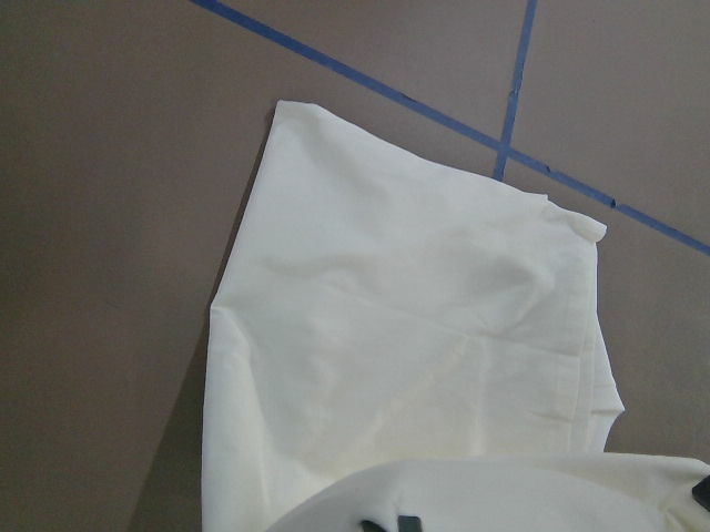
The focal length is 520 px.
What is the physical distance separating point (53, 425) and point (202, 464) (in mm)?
88

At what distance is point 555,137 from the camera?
1.541ft

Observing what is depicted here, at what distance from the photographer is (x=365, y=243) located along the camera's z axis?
1.227ft

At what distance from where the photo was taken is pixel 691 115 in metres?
0.54

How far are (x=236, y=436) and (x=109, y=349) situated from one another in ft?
0.31

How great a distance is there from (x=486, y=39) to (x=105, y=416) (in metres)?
0.43

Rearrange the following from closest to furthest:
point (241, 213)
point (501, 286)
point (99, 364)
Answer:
point (99, 364) → point (241, 213) → point (501, 286)

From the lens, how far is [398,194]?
0.39 metres

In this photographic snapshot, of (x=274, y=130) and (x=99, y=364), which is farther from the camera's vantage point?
(x=274, y=130)

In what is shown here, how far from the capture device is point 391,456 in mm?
355

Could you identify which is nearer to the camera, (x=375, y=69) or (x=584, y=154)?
(x=375, y=69)

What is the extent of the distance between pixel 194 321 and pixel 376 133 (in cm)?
20.1

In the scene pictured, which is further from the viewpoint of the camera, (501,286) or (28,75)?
(501,286)

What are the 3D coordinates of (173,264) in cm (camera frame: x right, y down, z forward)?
(-11.9, -0.3, 33.7)

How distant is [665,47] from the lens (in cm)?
54.7

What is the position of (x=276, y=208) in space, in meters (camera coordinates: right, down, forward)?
(-0.055, -0.042, 0.360)

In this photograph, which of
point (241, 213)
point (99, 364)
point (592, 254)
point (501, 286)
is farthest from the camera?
point (592, 254)

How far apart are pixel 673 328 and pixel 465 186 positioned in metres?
0.24

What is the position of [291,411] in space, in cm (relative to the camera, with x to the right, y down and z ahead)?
(-4.2, 9.3, 33.5)

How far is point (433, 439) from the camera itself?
0.37 metres

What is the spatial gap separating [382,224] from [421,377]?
116 mm

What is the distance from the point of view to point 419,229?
0.39 metres

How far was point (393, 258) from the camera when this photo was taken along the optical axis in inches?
15.04
